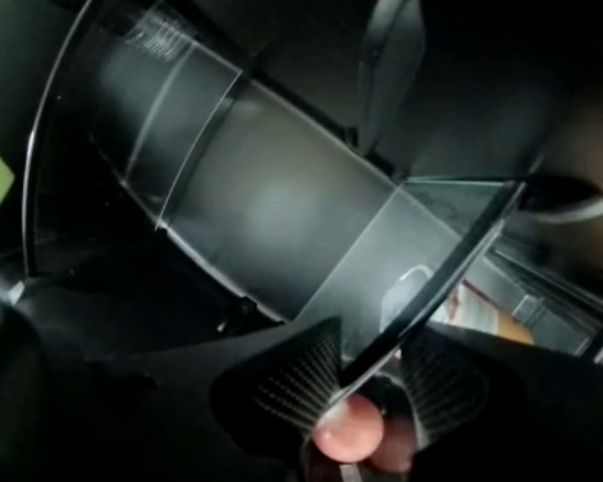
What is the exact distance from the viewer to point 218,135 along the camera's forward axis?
30.0 cm

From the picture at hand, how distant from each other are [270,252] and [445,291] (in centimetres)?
26.7

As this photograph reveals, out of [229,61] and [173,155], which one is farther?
[173,155]

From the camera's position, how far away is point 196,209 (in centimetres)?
34.1

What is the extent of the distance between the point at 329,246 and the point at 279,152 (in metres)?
0.14

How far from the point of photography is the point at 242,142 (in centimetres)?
29.2

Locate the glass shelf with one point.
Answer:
(406, 241)

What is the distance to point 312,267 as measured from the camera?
314mm

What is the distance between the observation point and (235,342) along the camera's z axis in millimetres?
75

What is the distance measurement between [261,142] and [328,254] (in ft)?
0.58

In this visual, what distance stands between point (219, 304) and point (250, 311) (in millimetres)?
45

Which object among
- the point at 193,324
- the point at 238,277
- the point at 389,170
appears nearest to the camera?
the point at 389,170

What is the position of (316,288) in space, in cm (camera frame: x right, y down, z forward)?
(2.1, 7.0, 32.1)

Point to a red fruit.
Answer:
(350, 429)

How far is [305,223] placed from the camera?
29.9 cm

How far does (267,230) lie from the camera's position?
1.040ft

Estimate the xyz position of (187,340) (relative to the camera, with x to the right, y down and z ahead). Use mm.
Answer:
(-143, 121, 263)

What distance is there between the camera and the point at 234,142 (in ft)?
0.97

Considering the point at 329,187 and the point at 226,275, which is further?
the point at 226,275
